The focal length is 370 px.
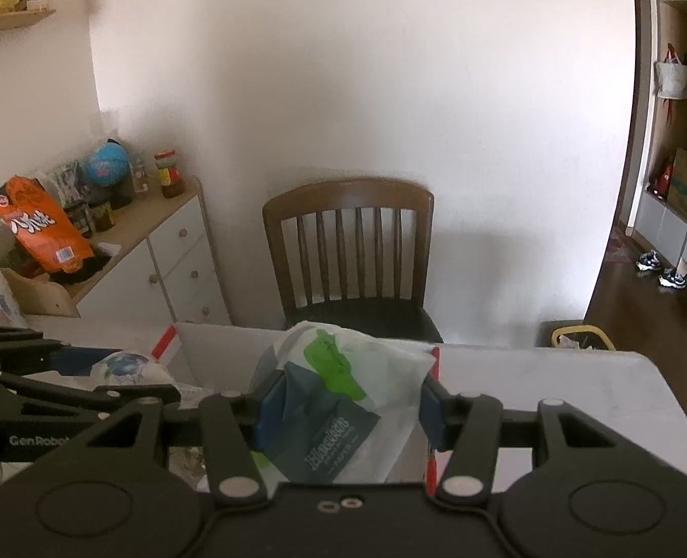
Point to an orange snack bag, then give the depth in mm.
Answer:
[40, 227], 539 mm

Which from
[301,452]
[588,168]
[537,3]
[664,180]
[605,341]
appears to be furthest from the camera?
[664,180]

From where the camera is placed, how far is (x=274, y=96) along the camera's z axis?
3.060 ft

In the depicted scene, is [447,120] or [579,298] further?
[579,298]

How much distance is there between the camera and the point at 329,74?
0.887 m

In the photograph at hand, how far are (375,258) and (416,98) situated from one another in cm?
47.1

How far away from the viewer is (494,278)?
1147mm

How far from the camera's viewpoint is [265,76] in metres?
0.902

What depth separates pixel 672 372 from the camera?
4.131 ft

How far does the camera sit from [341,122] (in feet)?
3.137

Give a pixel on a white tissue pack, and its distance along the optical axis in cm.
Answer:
(356, 395), 13.1 cm

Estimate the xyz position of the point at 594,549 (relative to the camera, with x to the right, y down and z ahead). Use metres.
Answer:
(0.035, 0.038, 0.034)

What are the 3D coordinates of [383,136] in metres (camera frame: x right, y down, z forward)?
(0.106, -0.382, 0.963)

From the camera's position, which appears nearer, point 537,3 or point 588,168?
point 537,3

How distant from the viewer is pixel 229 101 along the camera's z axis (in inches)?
37.30

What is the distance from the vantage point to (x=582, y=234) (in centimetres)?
101.9

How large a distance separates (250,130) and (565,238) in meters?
0.998

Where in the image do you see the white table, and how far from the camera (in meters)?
[540, 385], 0.409 meters

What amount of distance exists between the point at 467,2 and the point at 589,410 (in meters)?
0.931

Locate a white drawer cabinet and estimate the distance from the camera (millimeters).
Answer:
[158, 257], 884 millimeters

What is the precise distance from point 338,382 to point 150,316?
2.847 ft
